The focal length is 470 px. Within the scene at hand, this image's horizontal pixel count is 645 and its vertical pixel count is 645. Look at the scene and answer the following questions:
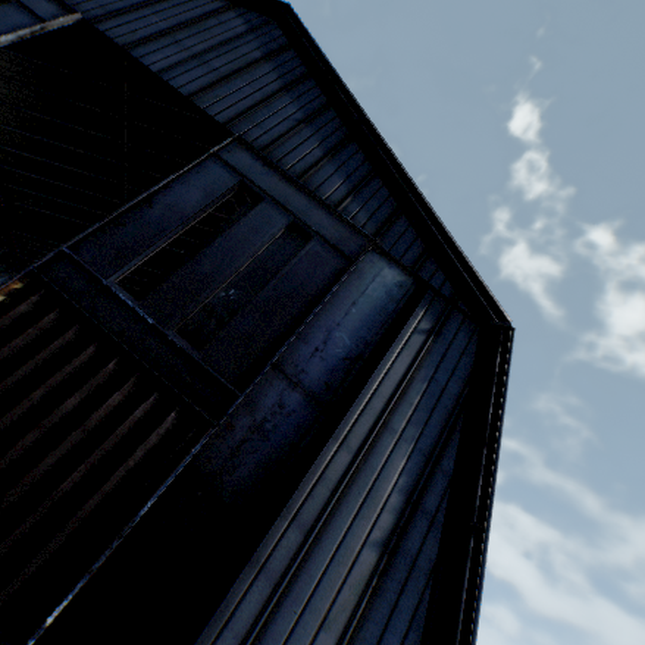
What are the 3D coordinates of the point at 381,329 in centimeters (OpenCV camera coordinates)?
(132, 13, 1091)

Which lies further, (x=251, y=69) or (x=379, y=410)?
(x=251, y=69)

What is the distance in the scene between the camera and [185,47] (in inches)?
521

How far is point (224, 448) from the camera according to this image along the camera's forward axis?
8496 mm

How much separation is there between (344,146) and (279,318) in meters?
6.44

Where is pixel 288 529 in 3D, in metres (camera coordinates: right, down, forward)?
(-0.61, 3.52, 8.31)

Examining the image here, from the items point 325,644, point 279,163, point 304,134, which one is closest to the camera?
point 325,644

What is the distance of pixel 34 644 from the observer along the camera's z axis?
6.48 metres

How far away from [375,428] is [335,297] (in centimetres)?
304

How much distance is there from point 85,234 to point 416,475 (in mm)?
8212

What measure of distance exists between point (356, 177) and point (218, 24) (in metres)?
7.02

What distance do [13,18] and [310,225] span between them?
943 centimetres

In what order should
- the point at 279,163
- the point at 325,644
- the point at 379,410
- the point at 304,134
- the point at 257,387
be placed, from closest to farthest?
the point at 325,644, the point at 257,387, the point at 379,410, the point at 279,163, the point at 304,134

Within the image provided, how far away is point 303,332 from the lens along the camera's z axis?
1016cm

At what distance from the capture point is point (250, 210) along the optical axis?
11.0 meters

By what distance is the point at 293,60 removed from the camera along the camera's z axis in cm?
1470

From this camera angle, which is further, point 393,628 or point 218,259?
point 218,259

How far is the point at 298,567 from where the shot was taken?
8.10 metres

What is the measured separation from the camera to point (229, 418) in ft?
28.8

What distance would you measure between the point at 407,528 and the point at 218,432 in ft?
12.9

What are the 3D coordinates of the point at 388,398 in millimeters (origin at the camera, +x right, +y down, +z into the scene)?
(1372, 1577, 10173)

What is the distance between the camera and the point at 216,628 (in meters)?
7.33

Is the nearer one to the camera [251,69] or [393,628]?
[393,628]
